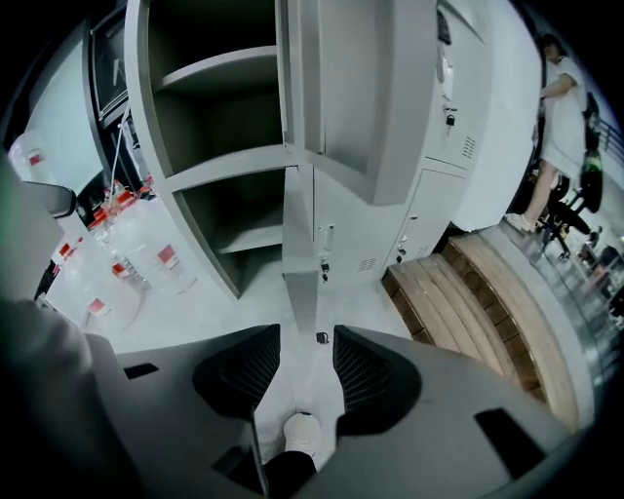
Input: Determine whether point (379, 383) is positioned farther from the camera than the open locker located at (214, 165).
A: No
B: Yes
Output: A
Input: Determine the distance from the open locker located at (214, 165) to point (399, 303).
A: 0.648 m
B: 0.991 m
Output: A
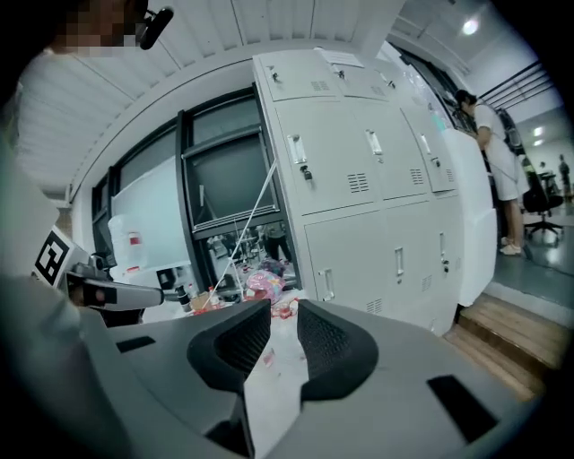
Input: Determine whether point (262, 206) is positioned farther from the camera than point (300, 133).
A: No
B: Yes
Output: B
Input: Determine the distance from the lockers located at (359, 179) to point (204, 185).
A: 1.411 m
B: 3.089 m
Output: A
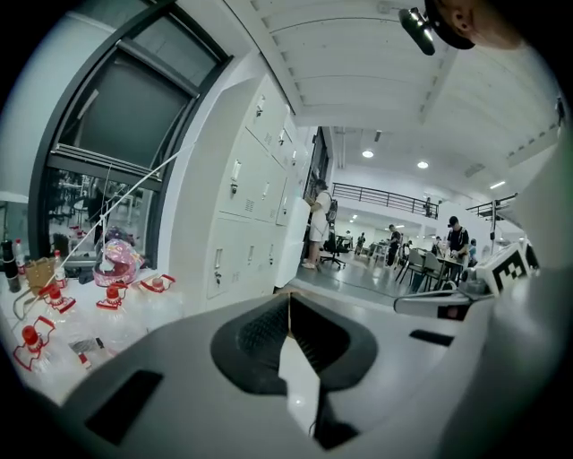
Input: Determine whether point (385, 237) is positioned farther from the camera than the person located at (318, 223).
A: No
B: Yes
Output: B
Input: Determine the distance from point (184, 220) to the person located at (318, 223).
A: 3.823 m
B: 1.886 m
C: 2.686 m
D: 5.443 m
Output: B
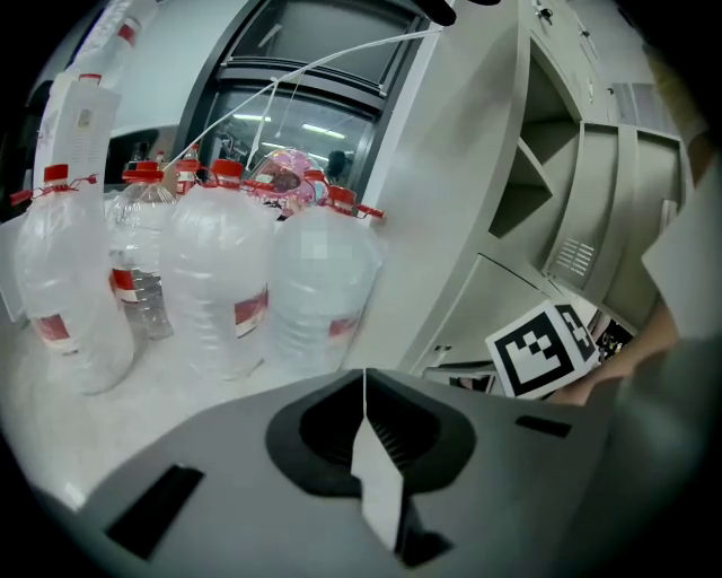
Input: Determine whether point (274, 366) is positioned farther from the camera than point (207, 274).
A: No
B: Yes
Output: B
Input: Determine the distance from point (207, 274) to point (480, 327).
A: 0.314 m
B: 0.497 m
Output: B
